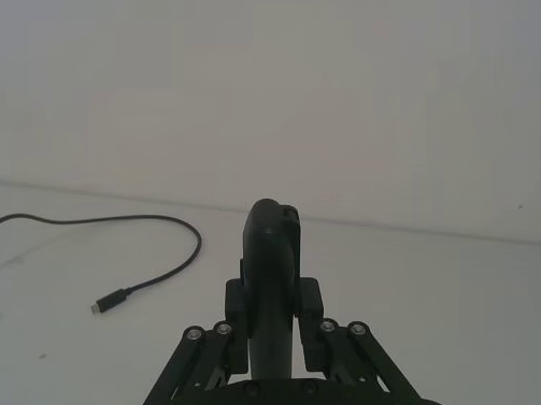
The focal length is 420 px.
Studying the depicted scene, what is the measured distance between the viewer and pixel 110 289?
446mm

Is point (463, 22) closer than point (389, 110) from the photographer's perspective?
Yes

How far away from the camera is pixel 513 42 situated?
1.647ft

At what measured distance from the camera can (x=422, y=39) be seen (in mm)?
519

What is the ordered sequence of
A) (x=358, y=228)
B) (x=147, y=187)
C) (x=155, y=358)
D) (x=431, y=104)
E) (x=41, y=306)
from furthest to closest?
(x=147, y=187), (x=358, y=228), (x=431, y=104), (x=41, y=306), (x=155, y=358)

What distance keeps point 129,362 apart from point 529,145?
1.756 feet

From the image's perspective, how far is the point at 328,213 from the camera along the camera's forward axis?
2.105 feet

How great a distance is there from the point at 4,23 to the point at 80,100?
0.148 m

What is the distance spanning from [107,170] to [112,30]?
0.220 meters

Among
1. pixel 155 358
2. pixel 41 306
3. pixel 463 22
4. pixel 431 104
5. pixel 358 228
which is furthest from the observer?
pixel 358 228

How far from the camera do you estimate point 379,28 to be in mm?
523

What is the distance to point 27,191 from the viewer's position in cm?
66.2

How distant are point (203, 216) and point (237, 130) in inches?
5.26

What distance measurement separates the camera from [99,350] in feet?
1.195

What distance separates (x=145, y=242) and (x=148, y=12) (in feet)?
1.008

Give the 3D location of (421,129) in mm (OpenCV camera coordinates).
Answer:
(198, -97, 566)

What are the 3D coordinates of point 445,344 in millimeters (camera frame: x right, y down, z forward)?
(162, 132, 393)

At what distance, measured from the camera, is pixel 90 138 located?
66.4 centimetres

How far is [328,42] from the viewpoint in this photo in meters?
0.540

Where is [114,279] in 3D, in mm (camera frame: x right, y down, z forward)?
(-174, 86, 462)

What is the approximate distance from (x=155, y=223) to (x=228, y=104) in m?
0.196

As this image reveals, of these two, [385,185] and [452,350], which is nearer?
[452,350]

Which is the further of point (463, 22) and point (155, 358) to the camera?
point (463, 22)
